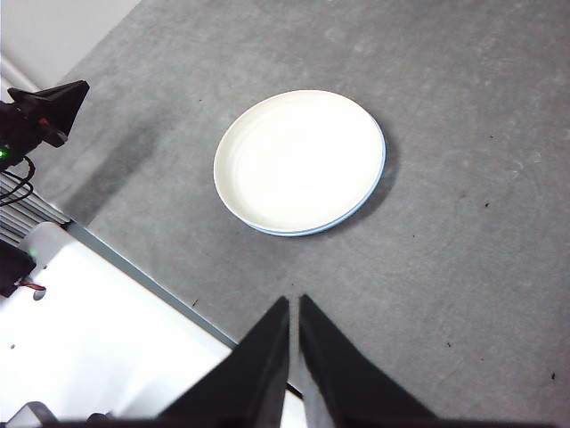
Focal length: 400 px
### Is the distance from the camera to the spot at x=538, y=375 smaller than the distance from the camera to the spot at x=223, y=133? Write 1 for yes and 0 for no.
1

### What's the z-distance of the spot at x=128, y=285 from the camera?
Approximately 48.6 centimeters

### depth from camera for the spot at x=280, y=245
Approximately 45.9 centimeters

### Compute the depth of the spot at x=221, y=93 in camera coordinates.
Approximately 61.2 centimeters

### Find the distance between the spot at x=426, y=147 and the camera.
Approximately 46.6 centimeters

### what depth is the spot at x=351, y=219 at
Approximately 44.9 centimeters

